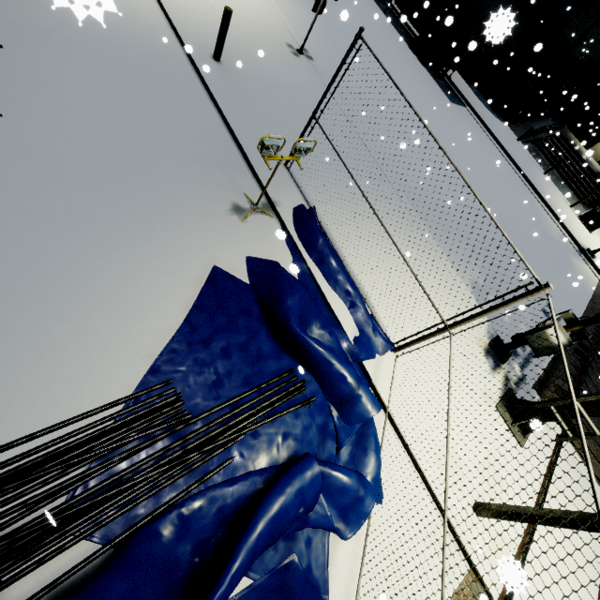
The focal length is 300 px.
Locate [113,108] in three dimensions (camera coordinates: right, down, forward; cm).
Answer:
(-369, -380, 595)

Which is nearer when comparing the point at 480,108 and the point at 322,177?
the point at 322,177

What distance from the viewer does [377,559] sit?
4.61m

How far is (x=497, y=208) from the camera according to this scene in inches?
580

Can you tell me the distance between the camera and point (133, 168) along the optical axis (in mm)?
5566

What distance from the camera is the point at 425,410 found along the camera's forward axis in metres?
6.24

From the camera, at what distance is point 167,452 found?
3.83 metres

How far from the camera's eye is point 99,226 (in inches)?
189

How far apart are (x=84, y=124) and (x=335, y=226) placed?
5382 millimetres

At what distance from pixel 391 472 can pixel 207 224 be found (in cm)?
572

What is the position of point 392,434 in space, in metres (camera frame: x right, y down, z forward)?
(1.77, 2.58, 5.76)

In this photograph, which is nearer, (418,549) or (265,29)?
(418,549)

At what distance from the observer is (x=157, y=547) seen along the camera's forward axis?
10.7 ft

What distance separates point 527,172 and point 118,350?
25422mm

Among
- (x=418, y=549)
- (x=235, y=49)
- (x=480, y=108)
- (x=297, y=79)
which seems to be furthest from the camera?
(x=480, y=108)

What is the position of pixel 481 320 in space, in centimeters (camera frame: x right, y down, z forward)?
(536, 60, 887)

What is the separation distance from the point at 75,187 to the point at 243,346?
377cm

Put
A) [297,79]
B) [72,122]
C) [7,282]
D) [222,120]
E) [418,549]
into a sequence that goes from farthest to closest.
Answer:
[297,79] → [222,120] → [72,122] → [418,549] → [7,282]

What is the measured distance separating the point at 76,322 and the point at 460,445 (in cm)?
732

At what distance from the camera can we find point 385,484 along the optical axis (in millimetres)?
5234

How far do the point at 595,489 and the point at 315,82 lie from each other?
1228 centimetres

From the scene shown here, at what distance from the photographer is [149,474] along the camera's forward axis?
3.54 metres

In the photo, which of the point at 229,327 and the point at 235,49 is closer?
the point at 229,327
